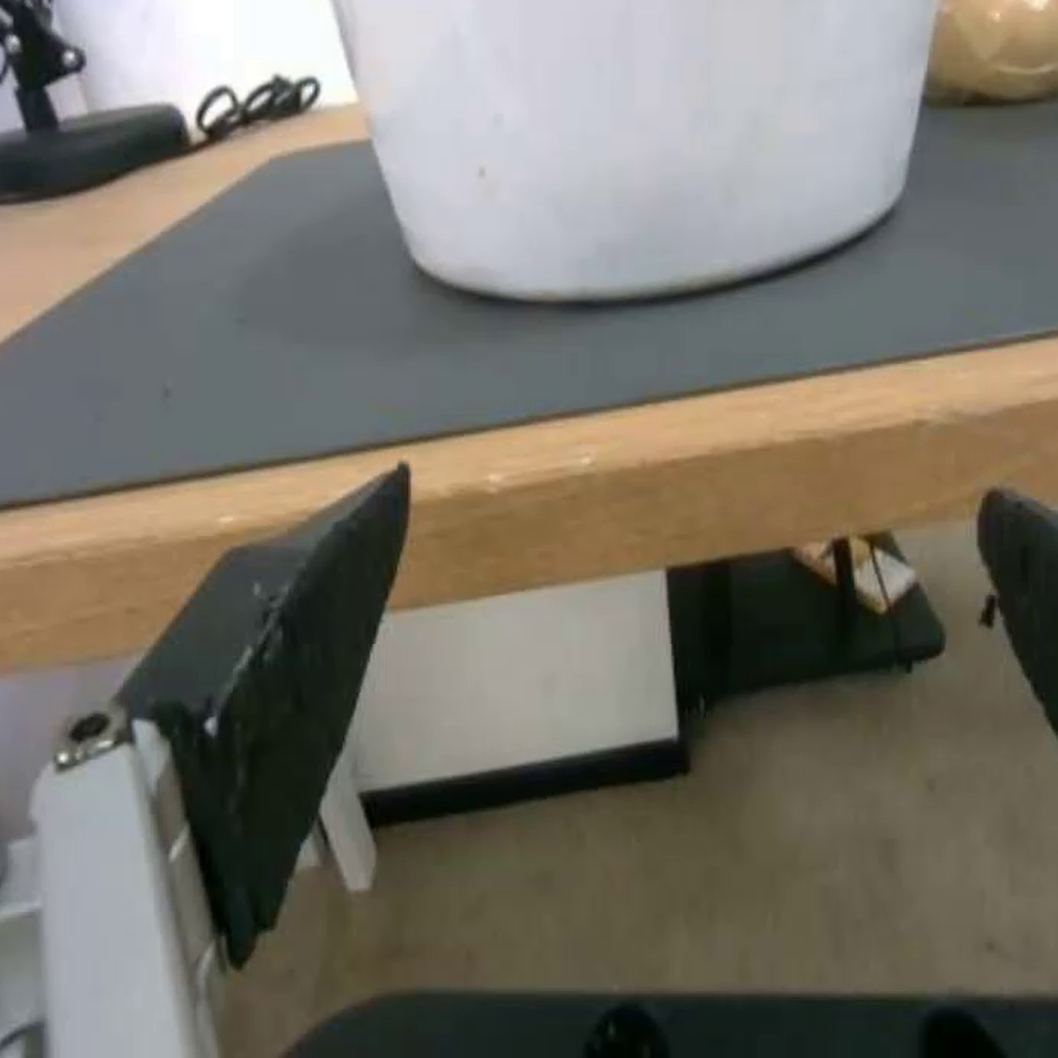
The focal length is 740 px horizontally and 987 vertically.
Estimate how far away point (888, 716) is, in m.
1.16
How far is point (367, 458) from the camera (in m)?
0.18
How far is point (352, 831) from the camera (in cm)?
104.8
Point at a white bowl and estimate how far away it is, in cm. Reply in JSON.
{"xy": [635, 114], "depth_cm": 20.5}
